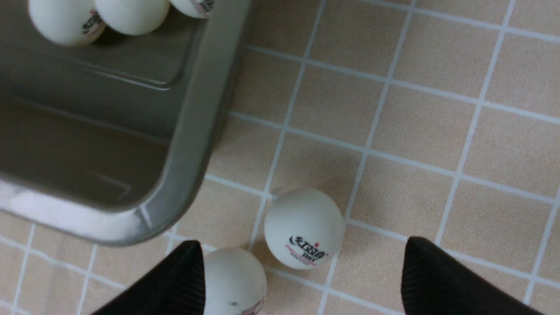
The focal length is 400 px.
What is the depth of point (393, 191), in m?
0.215
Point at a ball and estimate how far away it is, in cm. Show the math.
Pixel: (304, 220)
Edge pixels: (268, 246), (339, 210)
Span in pixels = √((339 - 268)² + (246 - 210)²) = 80 px
Physical span ≈ 3.9 cm
Depth = focal length · physical span / span in pixels = 400 · 3.9 / 80 = 19.5 cm
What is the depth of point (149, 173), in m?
0.187
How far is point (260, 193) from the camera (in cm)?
22.9
